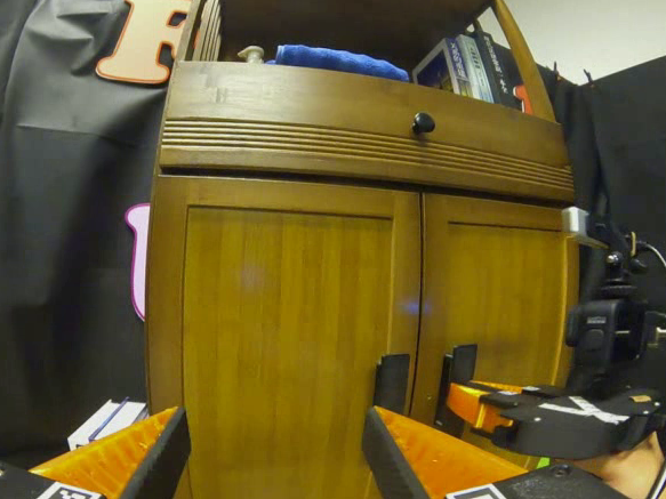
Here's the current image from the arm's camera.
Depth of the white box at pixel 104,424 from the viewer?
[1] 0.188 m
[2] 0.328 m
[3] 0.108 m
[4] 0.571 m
[2] 0.328 m
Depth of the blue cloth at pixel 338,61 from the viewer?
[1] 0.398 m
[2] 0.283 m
[1] 0.398 m
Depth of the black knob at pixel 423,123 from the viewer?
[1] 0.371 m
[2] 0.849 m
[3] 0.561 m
[1] 0.371 m
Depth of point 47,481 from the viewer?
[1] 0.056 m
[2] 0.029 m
[1] 0.056 m
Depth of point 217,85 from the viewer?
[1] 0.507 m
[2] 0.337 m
[2] 0.337 m
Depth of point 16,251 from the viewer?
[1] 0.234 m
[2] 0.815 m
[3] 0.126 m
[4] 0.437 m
[4] 0.437 m
